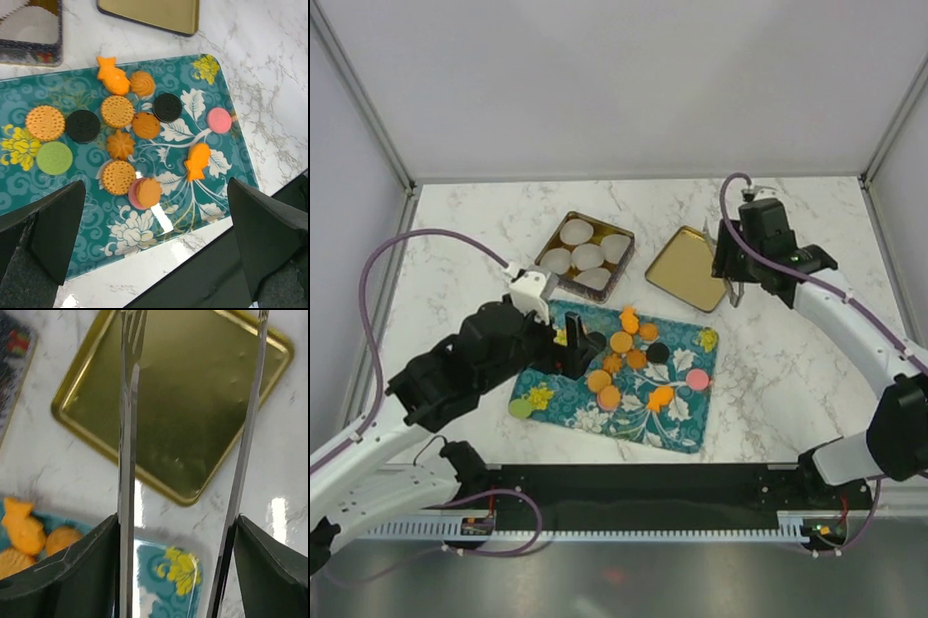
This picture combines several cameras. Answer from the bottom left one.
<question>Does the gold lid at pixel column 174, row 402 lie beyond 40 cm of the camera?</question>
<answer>no</answer>
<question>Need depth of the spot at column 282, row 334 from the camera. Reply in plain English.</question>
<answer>Its depth is about 27.7 cm.</answer>
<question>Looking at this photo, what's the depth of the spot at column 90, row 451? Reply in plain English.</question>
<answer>Estimated at 33.2 cm.</answer>
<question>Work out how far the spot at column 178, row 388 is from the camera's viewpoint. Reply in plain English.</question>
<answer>That's 30.5 cm.</answer>
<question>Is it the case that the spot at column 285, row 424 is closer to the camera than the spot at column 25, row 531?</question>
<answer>yes</answer>
